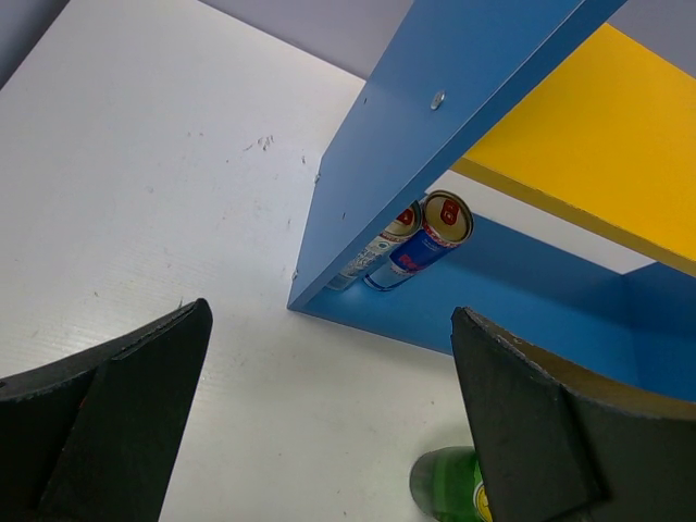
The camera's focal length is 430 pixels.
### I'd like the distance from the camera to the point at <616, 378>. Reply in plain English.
The point at <616, 378> sits about 22.4 inches away.

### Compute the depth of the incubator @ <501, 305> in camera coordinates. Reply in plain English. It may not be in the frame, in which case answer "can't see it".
can't see it

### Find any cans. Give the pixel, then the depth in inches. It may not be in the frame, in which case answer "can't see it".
<419, 245>, 14.7 inches

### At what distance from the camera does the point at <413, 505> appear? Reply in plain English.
Close to 16.1 inches.

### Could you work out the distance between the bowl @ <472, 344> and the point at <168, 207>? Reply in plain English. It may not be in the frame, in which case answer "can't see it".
can't see it

